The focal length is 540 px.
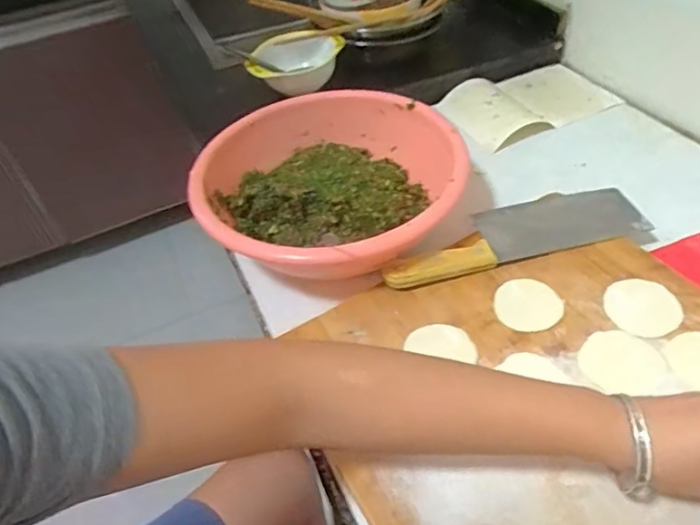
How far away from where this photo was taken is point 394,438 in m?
0.344

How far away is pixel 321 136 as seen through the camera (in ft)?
2.269

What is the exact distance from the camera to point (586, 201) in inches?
23.31

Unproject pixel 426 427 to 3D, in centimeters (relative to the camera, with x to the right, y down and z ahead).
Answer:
(4.8, 10.4, 34.0)

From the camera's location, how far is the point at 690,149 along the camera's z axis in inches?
25.69

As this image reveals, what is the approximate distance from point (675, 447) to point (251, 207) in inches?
18.46

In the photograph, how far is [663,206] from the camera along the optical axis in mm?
609

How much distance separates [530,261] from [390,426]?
274 millimetres

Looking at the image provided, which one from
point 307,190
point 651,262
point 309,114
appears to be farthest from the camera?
point 309,114

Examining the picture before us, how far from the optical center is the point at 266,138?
0.682m

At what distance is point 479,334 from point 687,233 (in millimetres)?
282

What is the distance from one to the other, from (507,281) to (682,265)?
191 millimetres

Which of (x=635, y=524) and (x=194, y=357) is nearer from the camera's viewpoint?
(x=194, y=357)

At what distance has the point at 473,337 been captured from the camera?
497mm

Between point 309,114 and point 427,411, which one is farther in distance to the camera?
point 309,114

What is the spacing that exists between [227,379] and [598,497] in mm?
275

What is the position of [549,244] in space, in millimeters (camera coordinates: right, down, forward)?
(206, -18, 549)

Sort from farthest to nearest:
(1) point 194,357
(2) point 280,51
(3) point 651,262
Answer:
(2) point 280,51 > (3) point 651,262 > (1) point 194,357

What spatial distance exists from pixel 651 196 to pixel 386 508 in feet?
1.554

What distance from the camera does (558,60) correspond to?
856mm

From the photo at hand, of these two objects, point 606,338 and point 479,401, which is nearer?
point 479,401

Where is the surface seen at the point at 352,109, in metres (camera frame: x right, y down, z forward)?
(0.004, -0.191, 0.678)

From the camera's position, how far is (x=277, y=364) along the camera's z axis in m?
0.327
